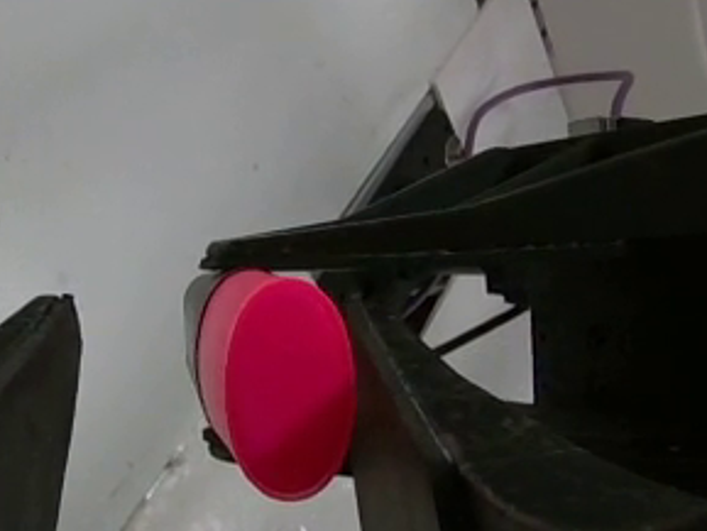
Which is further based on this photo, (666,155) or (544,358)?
(544,358)

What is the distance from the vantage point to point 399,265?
15.4cm

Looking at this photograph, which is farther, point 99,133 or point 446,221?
point 99,133

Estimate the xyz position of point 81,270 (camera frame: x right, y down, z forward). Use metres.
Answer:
(-0.123, 0.002, 0.425)

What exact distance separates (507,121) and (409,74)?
0.476 ft

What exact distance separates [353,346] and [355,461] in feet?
0.050

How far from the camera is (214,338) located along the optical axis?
119mm

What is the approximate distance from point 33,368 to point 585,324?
0.117 m

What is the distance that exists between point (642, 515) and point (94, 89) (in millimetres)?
396

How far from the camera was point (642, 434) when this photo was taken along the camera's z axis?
0.176m

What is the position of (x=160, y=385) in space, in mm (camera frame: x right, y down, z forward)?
(-96, 59, 468)

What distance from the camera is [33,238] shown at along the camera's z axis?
0.402 metres

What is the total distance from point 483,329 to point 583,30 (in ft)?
0.929

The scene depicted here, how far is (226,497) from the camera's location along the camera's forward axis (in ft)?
1.663

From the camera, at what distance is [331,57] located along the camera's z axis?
23.31 inches

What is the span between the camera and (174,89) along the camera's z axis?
1.556ft

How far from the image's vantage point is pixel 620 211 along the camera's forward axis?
148 mm

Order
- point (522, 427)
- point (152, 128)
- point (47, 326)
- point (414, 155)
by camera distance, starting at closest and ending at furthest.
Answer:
point (522, 427) → point (47, 326) → point (152, 128) → point (414, 155)

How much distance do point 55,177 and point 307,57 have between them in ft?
0.689

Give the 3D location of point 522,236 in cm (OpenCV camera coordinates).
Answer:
(2.5, -0.5, 15.0)

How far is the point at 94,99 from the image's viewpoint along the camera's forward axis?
0.429m

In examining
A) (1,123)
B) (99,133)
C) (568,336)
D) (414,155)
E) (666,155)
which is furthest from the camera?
(414,155)

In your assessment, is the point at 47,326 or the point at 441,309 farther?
the point at 441,309
